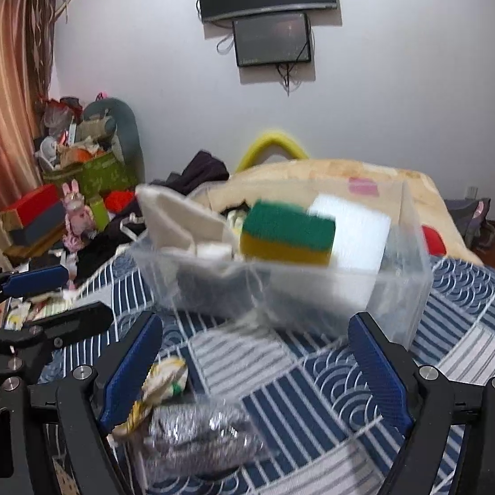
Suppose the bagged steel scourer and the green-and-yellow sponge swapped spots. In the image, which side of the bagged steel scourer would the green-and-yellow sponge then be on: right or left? left
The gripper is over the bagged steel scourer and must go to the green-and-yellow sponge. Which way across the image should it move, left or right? right
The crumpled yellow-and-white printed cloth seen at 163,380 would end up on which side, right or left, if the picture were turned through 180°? right
